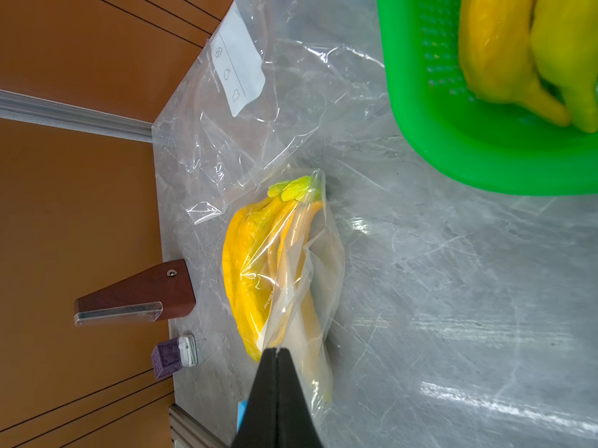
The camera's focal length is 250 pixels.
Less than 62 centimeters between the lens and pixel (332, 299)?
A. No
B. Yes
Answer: B
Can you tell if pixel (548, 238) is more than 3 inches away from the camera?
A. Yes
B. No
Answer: A
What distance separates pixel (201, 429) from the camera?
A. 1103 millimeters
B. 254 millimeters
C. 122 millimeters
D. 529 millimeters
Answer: D
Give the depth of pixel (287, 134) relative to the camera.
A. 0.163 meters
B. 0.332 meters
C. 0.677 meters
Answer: B
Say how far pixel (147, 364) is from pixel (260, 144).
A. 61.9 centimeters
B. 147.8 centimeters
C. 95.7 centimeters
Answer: A
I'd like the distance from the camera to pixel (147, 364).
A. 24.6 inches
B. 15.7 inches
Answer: A
